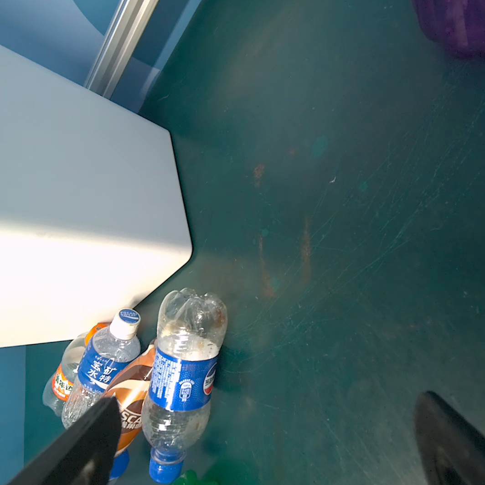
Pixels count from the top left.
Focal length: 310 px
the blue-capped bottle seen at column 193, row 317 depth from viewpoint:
266 mm
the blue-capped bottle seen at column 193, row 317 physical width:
54 mm
